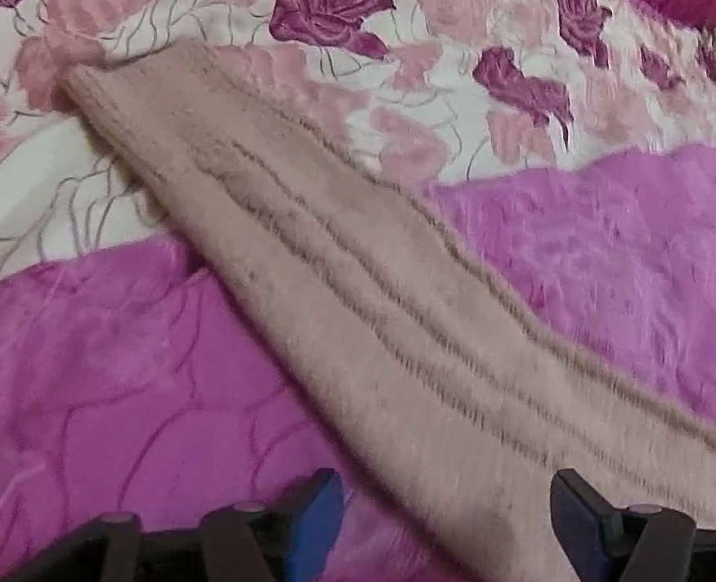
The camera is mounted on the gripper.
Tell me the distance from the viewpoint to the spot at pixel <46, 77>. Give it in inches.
8.5
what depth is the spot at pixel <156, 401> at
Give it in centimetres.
15.1
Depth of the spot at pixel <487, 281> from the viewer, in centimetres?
24.1
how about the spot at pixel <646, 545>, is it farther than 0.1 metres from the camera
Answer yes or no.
No
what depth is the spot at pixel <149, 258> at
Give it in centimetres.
18.2
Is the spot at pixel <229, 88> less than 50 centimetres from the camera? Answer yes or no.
Yes
